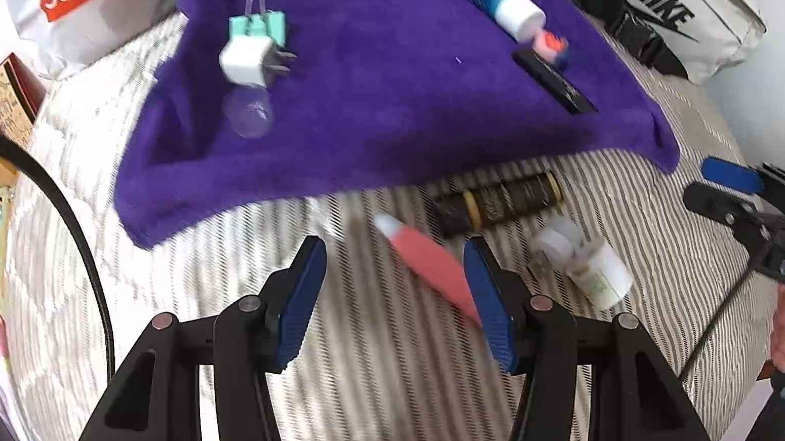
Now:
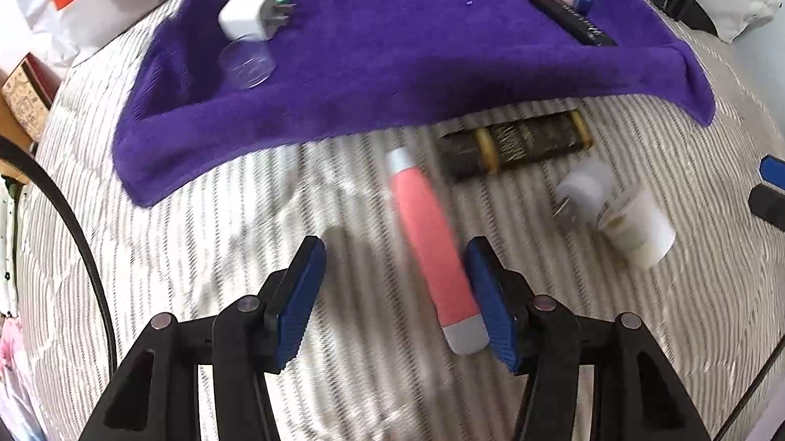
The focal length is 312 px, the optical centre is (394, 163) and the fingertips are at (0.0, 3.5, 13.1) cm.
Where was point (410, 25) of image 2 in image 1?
[404, 82]
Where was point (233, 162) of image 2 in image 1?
[237, 211]
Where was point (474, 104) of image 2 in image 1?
[461, 163]
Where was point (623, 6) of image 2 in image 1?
[601, 65]
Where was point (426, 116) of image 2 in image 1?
[418, 176]
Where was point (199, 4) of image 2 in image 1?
[199, 41]
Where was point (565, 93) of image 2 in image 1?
[542, 152]
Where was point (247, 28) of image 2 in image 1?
[249, 76]
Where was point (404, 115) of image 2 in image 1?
[399, 175]
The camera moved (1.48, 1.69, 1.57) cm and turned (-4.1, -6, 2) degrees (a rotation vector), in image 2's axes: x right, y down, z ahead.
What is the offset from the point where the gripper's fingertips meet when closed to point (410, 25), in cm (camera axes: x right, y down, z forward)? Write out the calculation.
In image 1: (404, 82)
Lens distortion: too large to triangulate
Depth ≈ 17.2 cm
Right of the camera ≈ 1.0 cm
Down from the camera ≈ -8.2 cm
Offset = (right, down, depth) − fingertips = (1.0, -8.2, 17.2) − (0.0, 3.5, 13.1) = (1.0, -11.7, 4.1) cm
Between the fingers? no
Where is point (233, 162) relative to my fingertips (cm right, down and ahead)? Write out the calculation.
In image 1: (237, 211)
Lens distortion: large, but it mostly cancels out here
Corrected for the turn = (237, 211) rotated by (4.1, 6, -2) degrees = (278, 191)
Parallax in x = 278 − 233 = 45 px
Pixels from centre = 278 − 394 = -116 px
Depth = (focal length × move right − pixels from centre × move ahead) / parallax = (312 × 1.48 − (-116) × 1.57) / 45 = (461.76 − (-182.12)) / 45 = 643.88 / 45 = 14.3 cm
Right of the camera ≈ -8.1 cm
Down from the camera ≈ 0.0 cm
Offset = (right, down, depth) − fingertips = (-8.1, 0.0, 14.3) − (0.0, 3.5, 13.1) = (-8.1, -3.5, 1.2) cm
Between the fingers? no
